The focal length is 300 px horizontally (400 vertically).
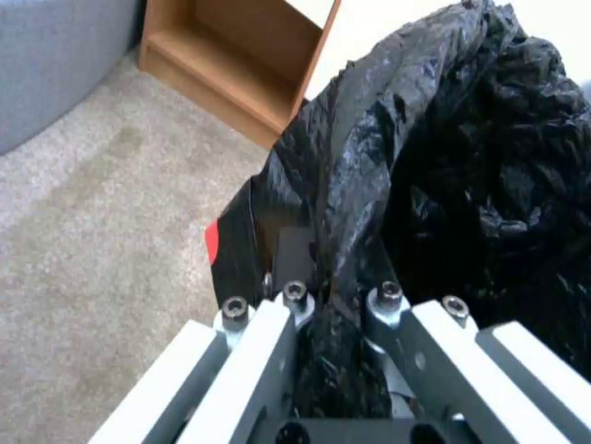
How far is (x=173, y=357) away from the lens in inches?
2.97

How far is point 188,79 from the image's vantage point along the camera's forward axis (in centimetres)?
75.8

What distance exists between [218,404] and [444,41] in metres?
0.141

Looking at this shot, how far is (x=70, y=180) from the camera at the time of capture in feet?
1.543

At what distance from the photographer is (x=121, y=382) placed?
1.148 feet

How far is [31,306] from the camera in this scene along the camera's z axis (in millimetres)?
348

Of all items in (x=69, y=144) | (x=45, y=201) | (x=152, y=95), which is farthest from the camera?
(x=152, y=95)

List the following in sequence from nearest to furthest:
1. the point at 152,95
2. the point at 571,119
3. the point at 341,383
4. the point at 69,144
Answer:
the point at 341,383
the point at 571,119
the point at 69,144
the point at 152,95

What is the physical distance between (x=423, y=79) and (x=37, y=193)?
526 millimetres

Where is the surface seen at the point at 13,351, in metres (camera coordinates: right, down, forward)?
(-0.301, 0.103, 0.317)

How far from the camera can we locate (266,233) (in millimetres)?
143

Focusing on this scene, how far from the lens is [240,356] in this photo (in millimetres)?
76

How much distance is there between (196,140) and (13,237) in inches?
14.67

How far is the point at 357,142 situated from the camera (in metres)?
0.114

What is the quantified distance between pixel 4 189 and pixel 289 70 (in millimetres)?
777

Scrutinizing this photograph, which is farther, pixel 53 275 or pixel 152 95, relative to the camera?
pixel 152 95

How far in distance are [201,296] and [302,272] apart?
1.302 feet

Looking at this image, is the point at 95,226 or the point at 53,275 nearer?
the point at 53,275

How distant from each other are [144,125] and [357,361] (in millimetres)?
664

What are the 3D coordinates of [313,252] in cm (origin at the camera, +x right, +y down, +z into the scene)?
(0.7, 0.9, 11.3)

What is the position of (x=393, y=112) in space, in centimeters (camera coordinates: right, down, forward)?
(3.8, -3.2, 11.6)

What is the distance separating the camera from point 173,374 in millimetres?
72

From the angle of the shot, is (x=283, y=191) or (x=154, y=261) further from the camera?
(x=154, y=261)
